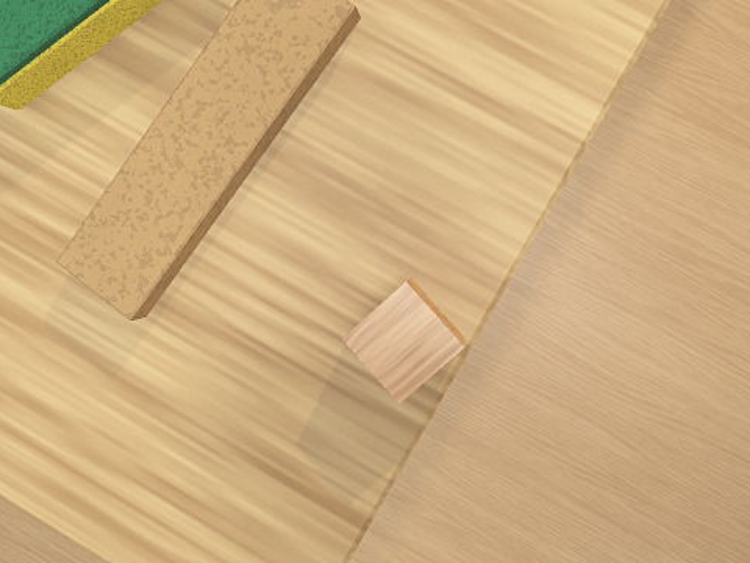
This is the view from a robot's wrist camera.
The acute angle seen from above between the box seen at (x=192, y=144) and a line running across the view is 53 degrees.
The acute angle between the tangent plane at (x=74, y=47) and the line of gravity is 0 degrees.
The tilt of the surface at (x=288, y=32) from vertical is 90 degrees.
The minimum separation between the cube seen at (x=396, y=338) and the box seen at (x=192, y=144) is 0.057 meters.
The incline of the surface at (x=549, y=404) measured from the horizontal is 0 degrees.
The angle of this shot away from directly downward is 7 degrees.
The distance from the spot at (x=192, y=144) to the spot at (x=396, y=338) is 0.087 meters.
